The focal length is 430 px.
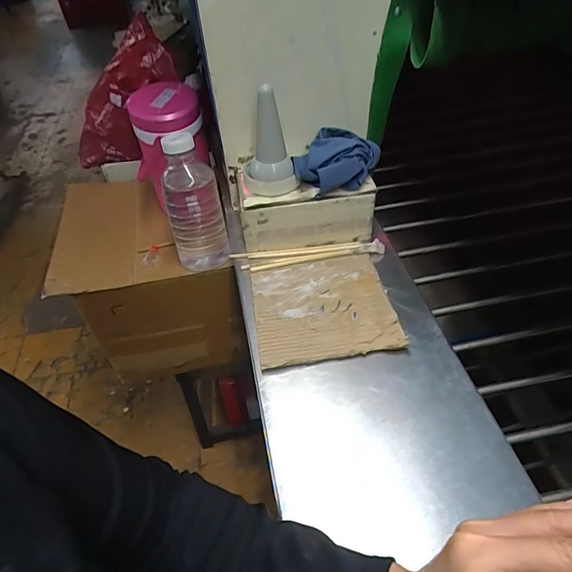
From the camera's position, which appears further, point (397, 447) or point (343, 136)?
point (343, 136)

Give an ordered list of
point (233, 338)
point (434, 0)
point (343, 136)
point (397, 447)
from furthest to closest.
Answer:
point (233, 338) → point (343, 136) → point (434, 0) → point (397, 447)

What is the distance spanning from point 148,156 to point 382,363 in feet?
1.831

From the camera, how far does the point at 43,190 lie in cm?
244.1

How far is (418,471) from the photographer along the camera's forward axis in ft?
1.366

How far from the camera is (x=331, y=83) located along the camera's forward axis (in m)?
0.686

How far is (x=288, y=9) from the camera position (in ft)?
1.780

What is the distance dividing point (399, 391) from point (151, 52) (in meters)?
0.780

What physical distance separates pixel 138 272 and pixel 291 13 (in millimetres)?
476

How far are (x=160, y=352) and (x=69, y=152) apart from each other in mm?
2121

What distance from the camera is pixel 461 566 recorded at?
0.687 feet

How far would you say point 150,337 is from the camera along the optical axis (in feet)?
2.808

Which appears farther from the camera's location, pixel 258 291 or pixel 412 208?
pixel 412 208

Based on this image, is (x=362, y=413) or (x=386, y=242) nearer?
(x=362, y=413)

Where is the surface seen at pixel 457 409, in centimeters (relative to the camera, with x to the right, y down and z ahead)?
(18.4, 13.2, 46.0)

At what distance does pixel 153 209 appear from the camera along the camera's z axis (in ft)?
2.886

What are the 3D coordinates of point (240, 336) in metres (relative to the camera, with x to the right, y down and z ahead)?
(-0.096, 0.105, 0.903)

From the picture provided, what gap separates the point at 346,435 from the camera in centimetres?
44.7

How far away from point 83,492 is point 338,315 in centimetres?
37.4

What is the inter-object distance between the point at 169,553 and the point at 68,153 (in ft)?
8.775

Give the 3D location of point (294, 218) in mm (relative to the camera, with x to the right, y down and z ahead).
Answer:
(12, -97, 616)

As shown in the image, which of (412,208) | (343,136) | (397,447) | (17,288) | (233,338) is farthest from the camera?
(17,288)

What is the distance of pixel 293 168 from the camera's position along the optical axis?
2.014 ft
